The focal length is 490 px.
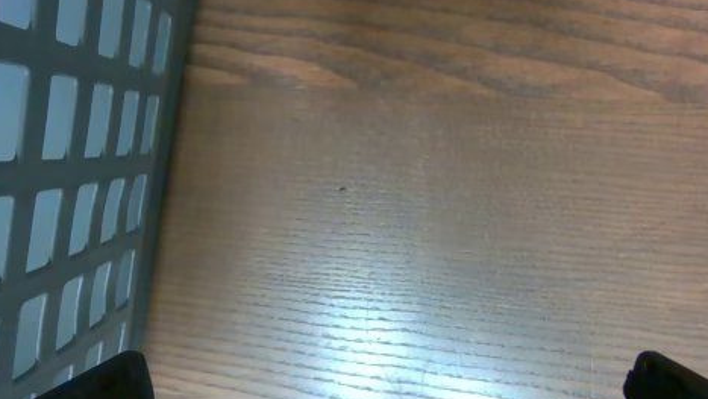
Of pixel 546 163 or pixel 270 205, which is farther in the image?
pixel 270 205

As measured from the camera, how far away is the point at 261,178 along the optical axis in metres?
0.277

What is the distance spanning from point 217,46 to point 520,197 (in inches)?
7.24

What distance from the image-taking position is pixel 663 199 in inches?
9.90

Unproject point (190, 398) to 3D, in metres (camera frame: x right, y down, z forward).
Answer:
(-0.096, 0.117, 0.293)

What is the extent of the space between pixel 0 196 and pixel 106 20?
0.247 feet

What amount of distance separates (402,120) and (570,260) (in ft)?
0.389

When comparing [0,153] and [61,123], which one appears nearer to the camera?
[0,153]

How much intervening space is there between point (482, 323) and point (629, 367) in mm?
85

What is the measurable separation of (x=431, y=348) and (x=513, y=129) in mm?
129

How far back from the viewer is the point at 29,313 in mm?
167

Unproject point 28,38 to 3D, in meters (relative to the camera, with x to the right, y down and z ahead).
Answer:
(-0.091, -0.045, 0.143)

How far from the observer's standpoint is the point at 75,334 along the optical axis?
199mm

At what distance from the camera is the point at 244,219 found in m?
0.280

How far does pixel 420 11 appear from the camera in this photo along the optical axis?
0.258 m

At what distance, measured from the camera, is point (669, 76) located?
0.246 meters

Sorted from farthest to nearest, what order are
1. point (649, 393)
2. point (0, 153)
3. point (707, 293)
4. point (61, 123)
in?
point (707, 293), point (61, 123), point (0, 153), point (649, 393)

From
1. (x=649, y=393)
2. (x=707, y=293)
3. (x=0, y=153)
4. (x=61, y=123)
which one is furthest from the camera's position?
(x=707, y=293)

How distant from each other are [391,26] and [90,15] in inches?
5.66

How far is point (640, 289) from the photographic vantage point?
0.257 meters

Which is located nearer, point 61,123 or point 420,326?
point 61,123

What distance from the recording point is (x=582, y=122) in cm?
25.3

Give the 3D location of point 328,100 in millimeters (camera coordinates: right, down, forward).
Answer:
(-14, -53, 269)
